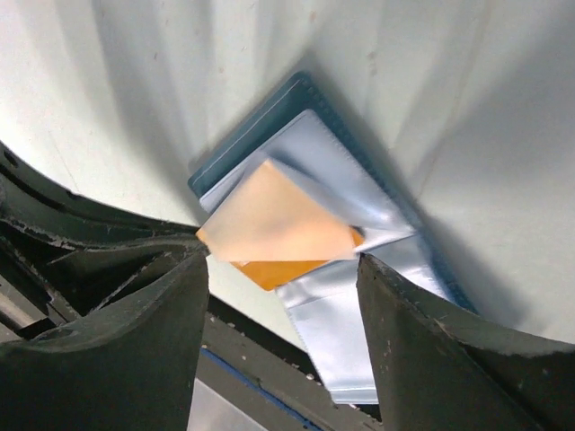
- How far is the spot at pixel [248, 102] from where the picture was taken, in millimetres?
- about 167 mm
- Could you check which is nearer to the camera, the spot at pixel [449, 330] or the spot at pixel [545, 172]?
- the spot at pixel [449, 330]
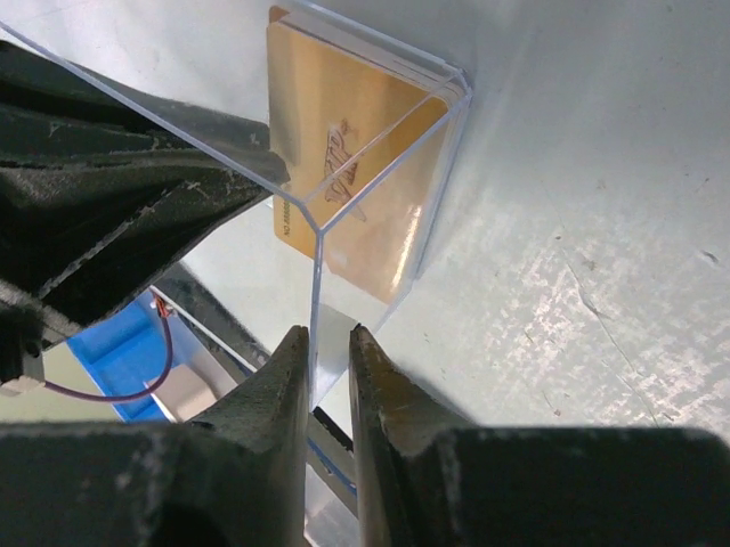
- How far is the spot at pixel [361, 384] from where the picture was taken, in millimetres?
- about 96 mm
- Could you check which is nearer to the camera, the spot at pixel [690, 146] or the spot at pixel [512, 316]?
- the spot at pixel [690, 146]
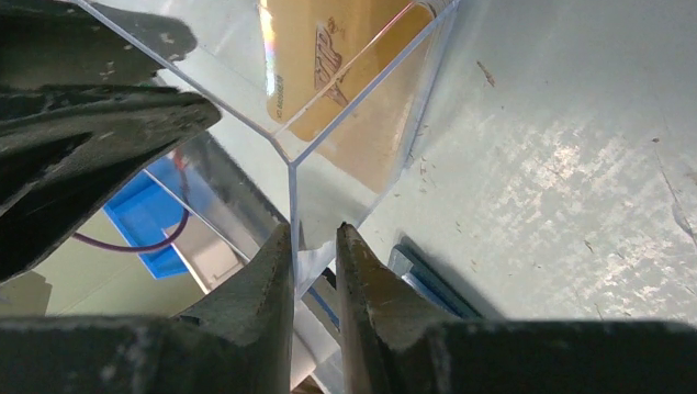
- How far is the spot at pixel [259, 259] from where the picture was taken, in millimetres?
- about 107 mm
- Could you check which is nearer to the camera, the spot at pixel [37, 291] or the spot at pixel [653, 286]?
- the spot at pixel [653, 286]
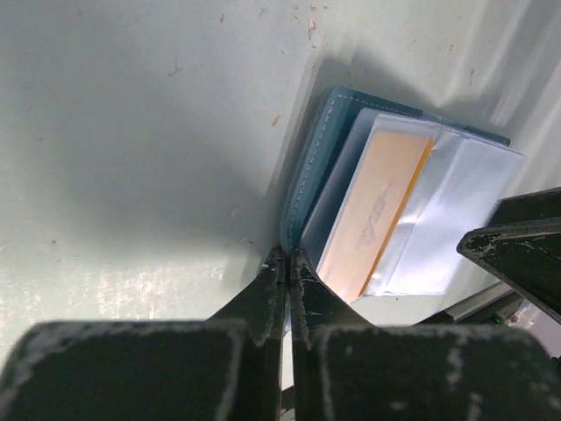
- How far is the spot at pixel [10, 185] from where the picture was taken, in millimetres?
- about 88 mm
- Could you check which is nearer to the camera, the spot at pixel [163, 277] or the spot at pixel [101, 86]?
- the spot at pixel [101, 86]
